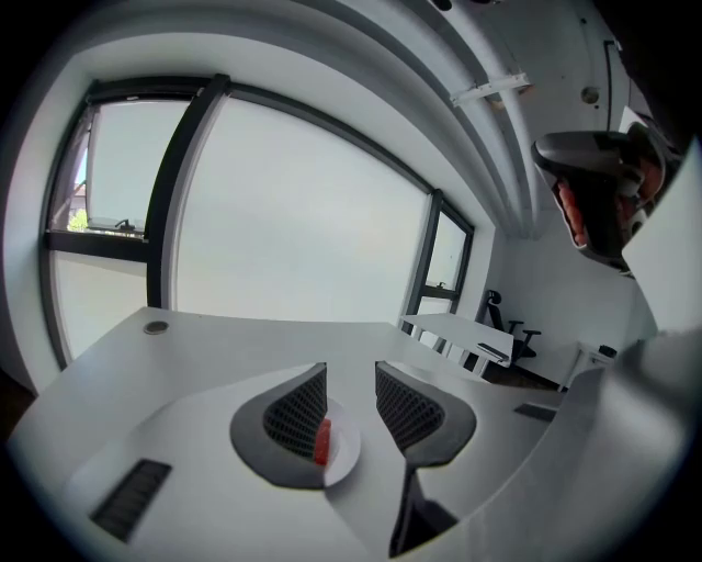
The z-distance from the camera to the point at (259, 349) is 33.3 cm.
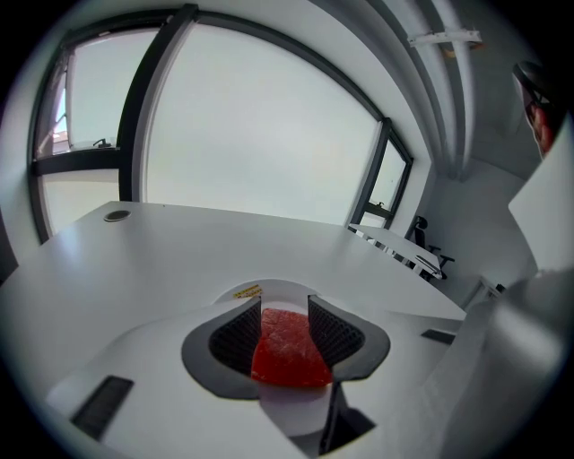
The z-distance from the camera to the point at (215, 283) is 15.7 cm.
